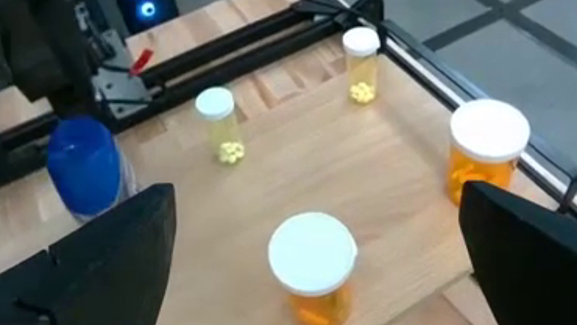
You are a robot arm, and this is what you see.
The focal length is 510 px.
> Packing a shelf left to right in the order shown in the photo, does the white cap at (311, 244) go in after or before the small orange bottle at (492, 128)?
Before.
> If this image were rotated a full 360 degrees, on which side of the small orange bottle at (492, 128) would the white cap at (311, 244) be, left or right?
Left.
